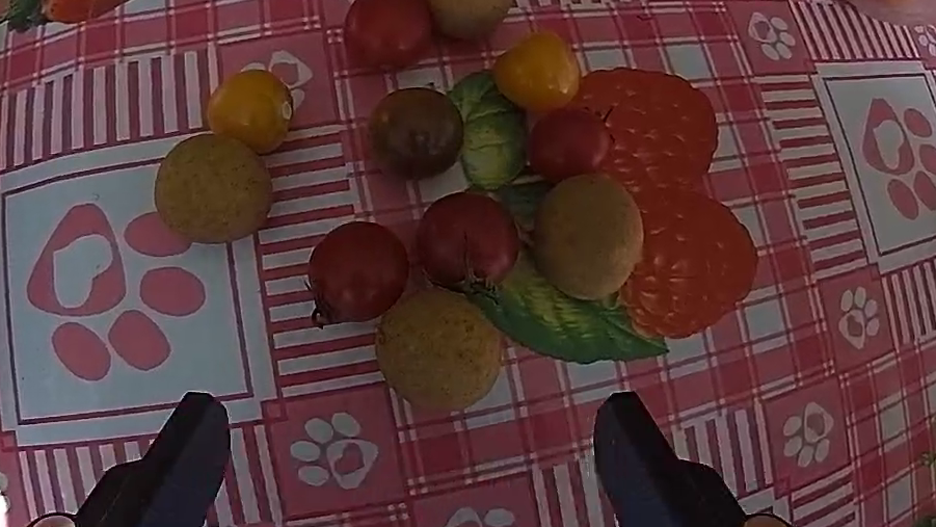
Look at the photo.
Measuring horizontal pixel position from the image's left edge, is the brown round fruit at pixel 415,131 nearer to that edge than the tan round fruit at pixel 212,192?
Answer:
no
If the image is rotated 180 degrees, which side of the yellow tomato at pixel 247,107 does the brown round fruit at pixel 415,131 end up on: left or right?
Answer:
left
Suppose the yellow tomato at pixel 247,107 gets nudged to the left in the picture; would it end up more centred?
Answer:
no
